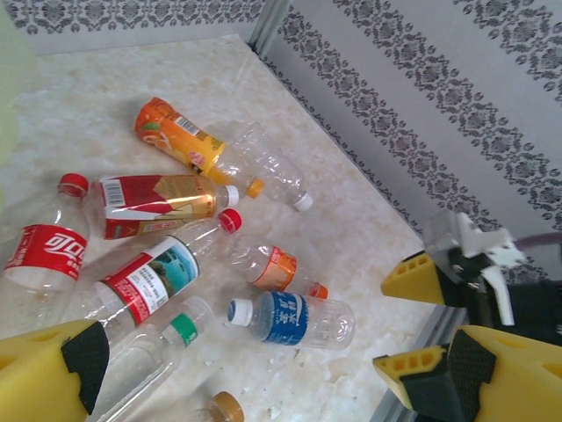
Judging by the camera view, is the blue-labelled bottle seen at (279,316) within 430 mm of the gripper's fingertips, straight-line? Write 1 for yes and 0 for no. 1
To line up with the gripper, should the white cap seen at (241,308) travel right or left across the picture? right
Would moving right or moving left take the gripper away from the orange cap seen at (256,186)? right
